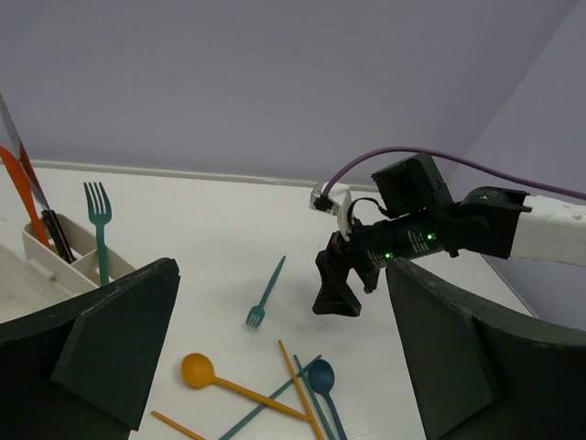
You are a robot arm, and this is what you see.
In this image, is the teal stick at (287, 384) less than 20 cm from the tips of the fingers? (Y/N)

N

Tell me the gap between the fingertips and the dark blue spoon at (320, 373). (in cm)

approx. 39.1 cm

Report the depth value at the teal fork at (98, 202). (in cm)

approx. 36.7 cm

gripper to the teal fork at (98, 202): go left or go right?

left

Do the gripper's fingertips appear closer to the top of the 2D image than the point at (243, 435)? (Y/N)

Y

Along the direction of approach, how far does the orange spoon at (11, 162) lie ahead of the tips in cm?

approx. 17.3 cm

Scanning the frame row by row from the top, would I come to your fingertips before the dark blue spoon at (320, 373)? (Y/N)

Y

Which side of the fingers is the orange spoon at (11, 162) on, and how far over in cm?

left 25.9 cm

